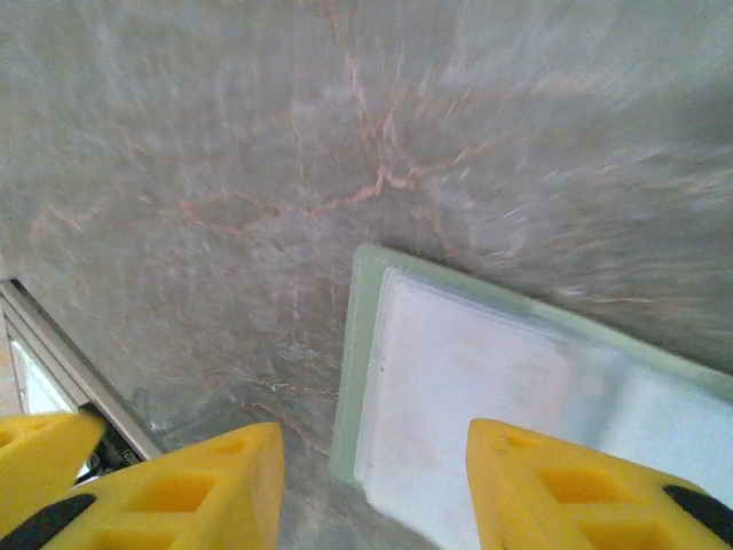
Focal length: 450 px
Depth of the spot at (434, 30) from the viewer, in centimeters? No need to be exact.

12

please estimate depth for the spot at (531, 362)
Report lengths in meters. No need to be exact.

0.12

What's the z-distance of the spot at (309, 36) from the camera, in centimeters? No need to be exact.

15

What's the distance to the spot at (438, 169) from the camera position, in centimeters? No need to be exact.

13

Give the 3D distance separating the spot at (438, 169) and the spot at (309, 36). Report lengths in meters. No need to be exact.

0.07

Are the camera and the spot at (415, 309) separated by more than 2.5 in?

yes

